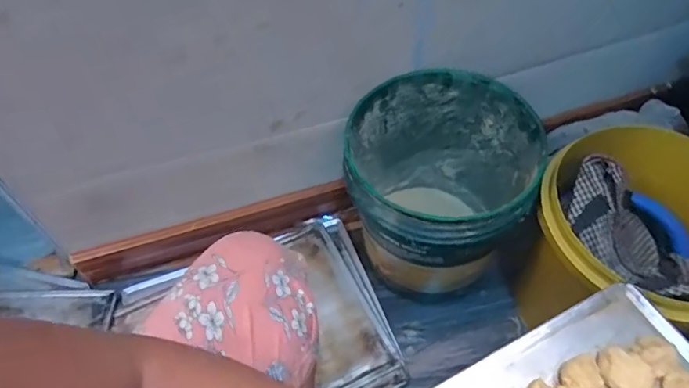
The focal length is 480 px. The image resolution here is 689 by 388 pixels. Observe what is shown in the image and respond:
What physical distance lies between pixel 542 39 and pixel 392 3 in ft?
1.03

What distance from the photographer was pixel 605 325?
1.571 ft

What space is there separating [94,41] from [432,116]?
533mm

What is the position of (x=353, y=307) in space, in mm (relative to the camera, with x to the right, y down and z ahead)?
(16, 205, 869)

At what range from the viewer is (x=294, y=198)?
3.035ft

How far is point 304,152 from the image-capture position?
2.797ft

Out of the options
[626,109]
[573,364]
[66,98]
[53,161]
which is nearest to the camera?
[573,364]

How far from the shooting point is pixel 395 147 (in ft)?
2.90

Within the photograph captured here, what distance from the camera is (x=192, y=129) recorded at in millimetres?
777

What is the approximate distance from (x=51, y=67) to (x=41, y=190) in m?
0.25

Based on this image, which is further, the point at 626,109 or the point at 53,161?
the point at 626,109

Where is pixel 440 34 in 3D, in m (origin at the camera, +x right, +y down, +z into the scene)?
(0.146, -0.242, 0.729)

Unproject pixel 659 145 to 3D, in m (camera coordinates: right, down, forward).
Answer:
(0.435, -0.066, 0.663)

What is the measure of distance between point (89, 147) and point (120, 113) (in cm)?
9.3

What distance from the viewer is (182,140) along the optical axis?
30.94 inches

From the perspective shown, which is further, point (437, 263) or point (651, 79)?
point (651, 79)

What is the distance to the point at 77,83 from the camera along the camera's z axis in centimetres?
66.6

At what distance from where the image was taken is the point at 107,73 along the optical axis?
65.2 centimetres

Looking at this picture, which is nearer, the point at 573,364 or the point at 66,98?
the point at 573,364

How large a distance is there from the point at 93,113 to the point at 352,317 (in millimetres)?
541

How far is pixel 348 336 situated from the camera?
860 mm

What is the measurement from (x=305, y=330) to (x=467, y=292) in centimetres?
45.6

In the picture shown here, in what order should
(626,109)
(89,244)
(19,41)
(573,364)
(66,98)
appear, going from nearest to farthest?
1. (573,364)
2. (19,41)
3. (66,98)
4. (89,244)
5. (626,109)
